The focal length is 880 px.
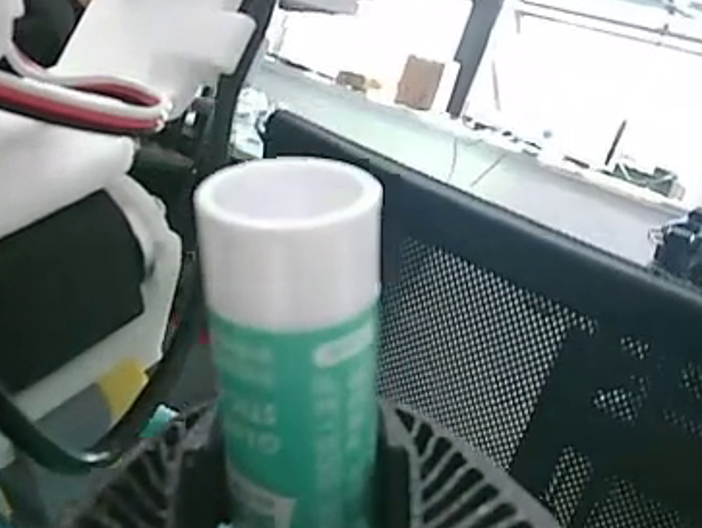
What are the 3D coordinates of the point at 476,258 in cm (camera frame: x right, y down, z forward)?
(7.4, -0.3, 51.1)

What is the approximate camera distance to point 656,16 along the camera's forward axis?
255.4cm

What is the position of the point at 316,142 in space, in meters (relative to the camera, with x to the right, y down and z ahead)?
(-0.022, -0.076, 0.550)

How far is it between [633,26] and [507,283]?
2.313 m

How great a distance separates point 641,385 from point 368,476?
0.388 m

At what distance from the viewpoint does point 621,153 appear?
260.9 centimetres

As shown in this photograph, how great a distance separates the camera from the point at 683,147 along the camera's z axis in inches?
97.96

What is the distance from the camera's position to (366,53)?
3.204 m

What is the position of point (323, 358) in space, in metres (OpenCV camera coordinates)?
(-0.003, 0.012, 0.110)

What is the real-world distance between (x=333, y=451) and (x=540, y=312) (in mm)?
397

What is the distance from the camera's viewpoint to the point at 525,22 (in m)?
2.802

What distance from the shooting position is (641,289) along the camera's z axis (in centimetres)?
46.3

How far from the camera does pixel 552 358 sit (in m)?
0.500

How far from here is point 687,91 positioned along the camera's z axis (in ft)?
8.162

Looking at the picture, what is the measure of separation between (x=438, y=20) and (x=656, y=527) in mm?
2713

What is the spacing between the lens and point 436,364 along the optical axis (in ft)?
1.765
